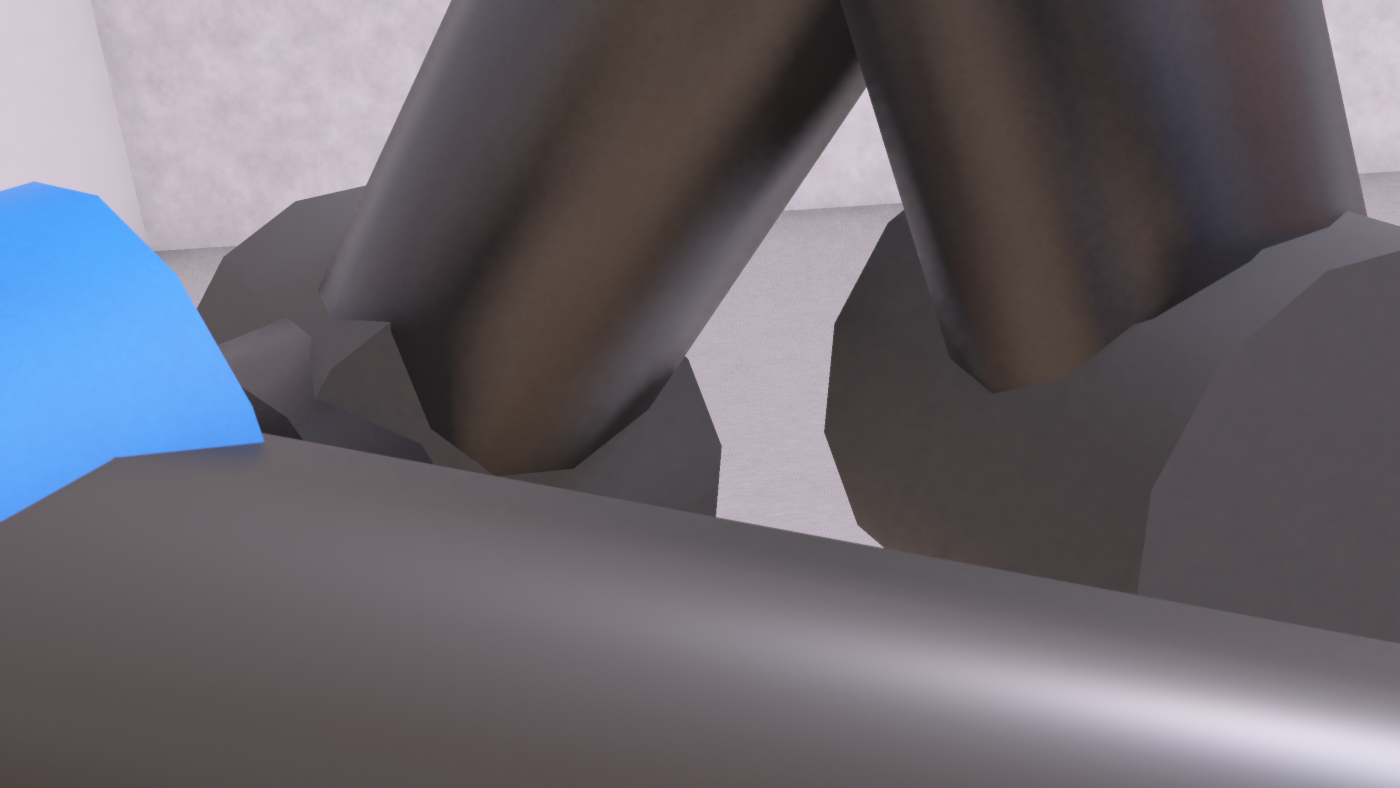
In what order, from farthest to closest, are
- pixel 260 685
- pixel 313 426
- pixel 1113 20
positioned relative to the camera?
1. pixel 313 426
2. pixel 1113 20
3. pixel 260 685

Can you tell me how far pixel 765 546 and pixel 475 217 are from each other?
0.205 metres

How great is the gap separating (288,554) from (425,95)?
8.85 inches

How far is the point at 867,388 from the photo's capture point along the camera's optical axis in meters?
0.405

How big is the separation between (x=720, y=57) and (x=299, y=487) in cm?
17.6

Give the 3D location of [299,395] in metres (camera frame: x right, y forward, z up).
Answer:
(-0.079, 0.427, 0.000)

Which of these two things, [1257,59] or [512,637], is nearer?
[512,637]

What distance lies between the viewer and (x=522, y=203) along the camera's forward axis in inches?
15.48

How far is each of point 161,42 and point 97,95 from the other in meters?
0.171

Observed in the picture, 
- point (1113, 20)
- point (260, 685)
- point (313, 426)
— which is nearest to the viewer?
point (260, 685)

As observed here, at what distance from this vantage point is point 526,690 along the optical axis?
0.191 meters

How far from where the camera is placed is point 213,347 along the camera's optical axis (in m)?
0.211

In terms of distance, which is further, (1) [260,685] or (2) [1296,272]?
(2) [1296,272]

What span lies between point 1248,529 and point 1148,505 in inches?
0.78

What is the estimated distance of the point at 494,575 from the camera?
197mm

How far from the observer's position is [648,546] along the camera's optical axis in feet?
0.666

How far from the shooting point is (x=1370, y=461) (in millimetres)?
340

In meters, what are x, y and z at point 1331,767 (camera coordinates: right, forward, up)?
(0.056, 0.193, -0.033)

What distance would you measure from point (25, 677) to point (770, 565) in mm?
68

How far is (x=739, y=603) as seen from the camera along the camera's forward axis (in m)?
0.198

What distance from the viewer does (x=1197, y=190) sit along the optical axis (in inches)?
13.13

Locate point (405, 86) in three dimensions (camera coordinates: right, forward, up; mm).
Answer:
(-583, 4281, 608)
